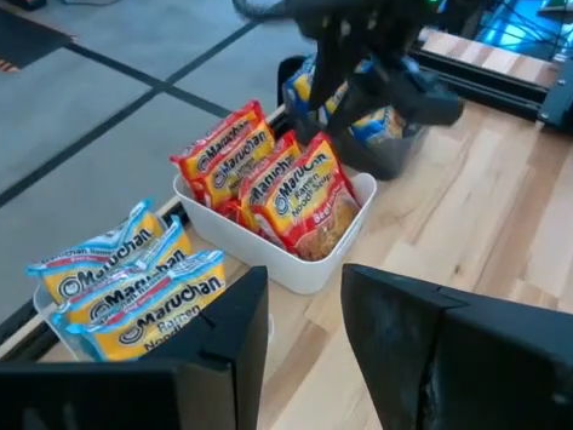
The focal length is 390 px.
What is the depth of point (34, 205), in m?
1.599
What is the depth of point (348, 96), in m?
0.320
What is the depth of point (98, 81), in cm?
214.1
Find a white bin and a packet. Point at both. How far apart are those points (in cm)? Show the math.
White bin: at (301, 274), depth ~ 39.5 cm
Packet: at (79, 265), depth ~ 34.7 cm
Difference in the image plane ~ 20.1 cm
Depth difference = 39.5 - 34.7 = 4.8 cm
Straight-line distance = sqrt(difference in the image plane**2 + depth difference**2) = sqrt(20.1**2 + 4.8**2) = 20.7 cm
